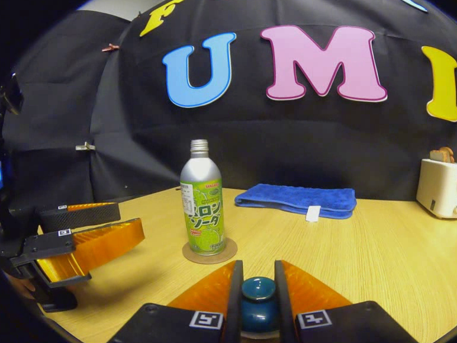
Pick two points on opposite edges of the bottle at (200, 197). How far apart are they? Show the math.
True span ≈ 6.5 cm
Opposite edges: (181, 199), (222, 196)
Span in the image = √((222 − 181)² + (199 − 196)²) = 41 px
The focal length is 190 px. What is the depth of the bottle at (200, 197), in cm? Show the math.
Depth = focal length × true span ÷ span in the image = 190 × 6.5 ÷ 41 = 30.1 cm
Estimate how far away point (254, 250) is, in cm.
31.6
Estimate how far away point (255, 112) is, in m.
0.610
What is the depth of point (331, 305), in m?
0.074
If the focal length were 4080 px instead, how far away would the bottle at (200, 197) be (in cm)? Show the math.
Depth = focal length × true span ÷ span in the image = 4080 × 6.5 ÷ 41 = 646.8 cm
